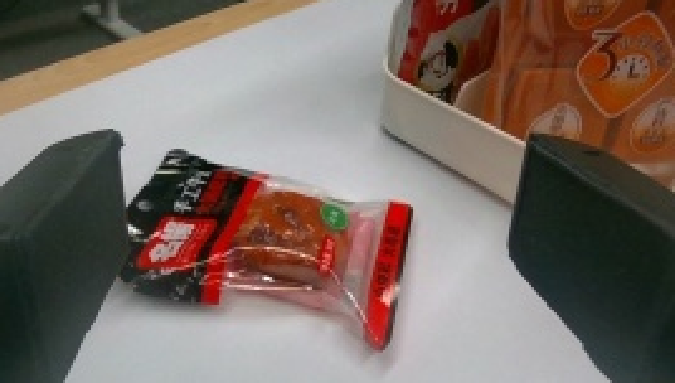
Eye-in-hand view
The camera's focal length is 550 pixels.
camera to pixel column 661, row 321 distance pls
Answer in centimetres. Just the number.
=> 7.8
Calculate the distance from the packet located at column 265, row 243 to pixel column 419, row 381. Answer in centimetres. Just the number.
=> 9.9
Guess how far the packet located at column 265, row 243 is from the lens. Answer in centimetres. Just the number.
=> 27.8
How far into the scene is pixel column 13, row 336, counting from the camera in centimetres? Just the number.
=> 6.7
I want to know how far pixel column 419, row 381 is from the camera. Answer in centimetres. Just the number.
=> 25.8
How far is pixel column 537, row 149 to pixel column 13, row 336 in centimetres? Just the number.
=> 8.7
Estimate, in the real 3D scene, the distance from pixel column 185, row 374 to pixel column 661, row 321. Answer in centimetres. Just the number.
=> 20.8
